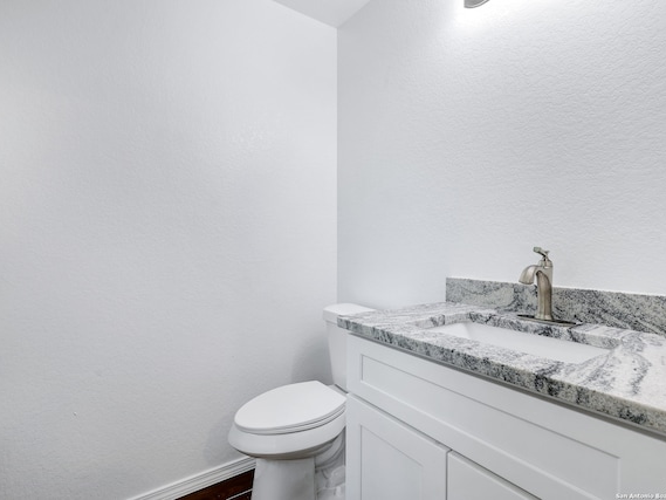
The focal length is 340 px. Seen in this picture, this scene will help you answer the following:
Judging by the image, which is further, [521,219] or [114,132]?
[114,132]

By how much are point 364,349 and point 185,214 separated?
3.53ft

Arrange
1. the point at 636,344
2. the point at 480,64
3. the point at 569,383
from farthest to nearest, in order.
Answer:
the point at 480,64, the point at 636,344, the point at 569,383

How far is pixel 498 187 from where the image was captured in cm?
119

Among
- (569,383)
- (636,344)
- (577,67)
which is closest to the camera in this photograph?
(569,383)

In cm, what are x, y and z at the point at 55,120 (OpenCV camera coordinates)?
(-105, -49, 132)

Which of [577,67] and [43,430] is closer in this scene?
[577,67]

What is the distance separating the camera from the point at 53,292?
1.32 m

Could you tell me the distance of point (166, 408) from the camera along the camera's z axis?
1.53 m

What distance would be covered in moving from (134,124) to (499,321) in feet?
5.27

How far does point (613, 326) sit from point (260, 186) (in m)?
1.53

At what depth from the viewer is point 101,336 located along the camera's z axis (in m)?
1.40

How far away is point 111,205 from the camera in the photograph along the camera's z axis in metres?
1.42

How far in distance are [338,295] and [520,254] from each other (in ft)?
3.65

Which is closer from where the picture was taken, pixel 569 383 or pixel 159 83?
pixel 569 383

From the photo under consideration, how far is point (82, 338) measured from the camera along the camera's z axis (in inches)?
53.9

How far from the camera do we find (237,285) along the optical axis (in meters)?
1.72

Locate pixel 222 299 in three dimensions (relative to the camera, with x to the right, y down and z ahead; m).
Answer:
(-0.54, 0.24, 1.68)

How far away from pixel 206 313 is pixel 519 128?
4.93 feet

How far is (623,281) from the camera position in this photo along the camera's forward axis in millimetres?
900

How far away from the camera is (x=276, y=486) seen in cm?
131

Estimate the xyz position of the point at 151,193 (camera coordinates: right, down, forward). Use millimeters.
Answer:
(-788, -245, 1503)

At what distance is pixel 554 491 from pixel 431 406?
262 millimetres
